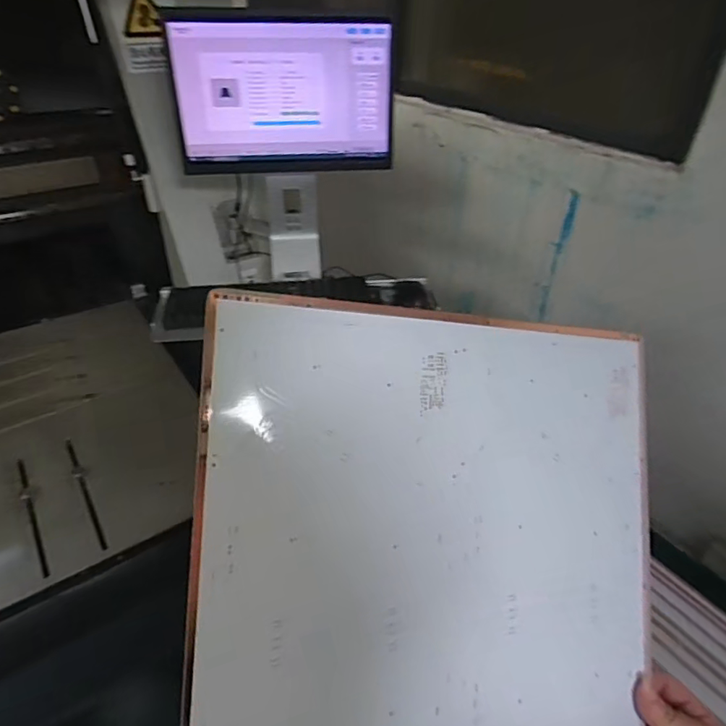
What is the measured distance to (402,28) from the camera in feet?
6.284

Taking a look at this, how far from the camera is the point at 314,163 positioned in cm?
113.5

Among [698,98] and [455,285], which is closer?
[698,98]

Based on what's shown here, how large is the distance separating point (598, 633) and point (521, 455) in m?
0.152

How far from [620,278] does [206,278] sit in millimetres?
1063

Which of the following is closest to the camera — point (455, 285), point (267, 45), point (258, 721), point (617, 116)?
point (258, 721)

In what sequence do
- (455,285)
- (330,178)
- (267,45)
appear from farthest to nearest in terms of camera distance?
(330,178) > (455,285) > (267,45)

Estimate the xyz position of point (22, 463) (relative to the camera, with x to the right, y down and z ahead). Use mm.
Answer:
(-583, 173, 902)

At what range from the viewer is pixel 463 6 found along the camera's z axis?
1726mm

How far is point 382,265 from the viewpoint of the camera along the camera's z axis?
2.210m

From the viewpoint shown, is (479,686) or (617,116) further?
(617,116)

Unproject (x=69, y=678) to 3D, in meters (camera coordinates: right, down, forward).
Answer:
(-0.358, 0.384, 0.643)

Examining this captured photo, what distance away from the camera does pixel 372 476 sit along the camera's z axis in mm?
348

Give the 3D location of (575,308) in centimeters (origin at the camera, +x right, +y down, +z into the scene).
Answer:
(62.4, -16.0, 153.7)

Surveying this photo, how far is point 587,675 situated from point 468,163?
159.6cm

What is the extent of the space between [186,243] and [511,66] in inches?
47.09

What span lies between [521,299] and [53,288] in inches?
56.69

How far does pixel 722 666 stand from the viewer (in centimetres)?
61.6

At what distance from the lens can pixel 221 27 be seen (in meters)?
0.953

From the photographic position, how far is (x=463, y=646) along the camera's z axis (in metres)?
0.357

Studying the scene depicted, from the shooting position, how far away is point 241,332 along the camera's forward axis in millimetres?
324

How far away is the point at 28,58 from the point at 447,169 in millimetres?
1230

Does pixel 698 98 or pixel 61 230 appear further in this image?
pixel 61 230
